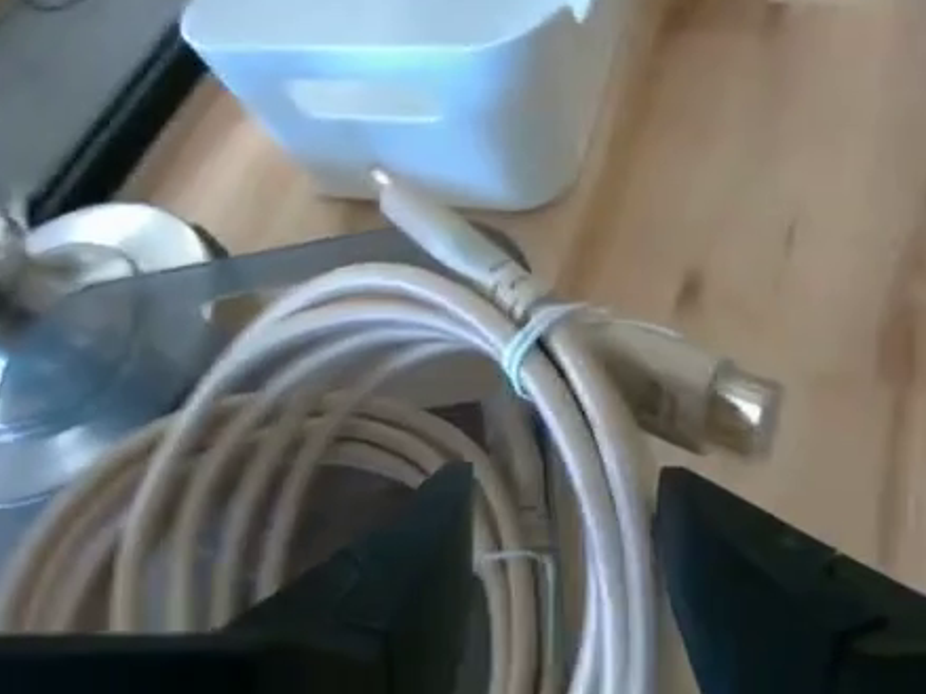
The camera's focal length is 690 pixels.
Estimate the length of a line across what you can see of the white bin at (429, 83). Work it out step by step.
Actual size: about 13.3 cm
Edge pixels: (241, 99), (600, 99)
Size in pixels = 600 - 241 = 359 px
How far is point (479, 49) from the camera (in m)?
0.20
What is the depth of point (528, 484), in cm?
17.9
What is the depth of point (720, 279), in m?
0.24
